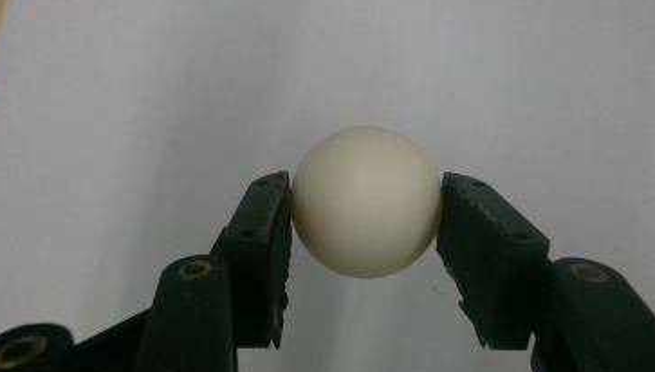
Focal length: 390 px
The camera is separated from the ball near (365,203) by 84 millimetres.
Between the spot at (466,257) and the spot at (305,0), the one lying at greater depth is the spot at (305,0).
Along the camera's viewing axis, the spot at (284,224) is 92 millimetres out.
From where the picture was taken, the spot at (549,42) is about 177 millimetres away.
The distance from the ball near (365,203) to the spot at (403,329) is 113 millimetres.
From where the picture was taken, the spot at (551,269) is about 64 millimetres away.
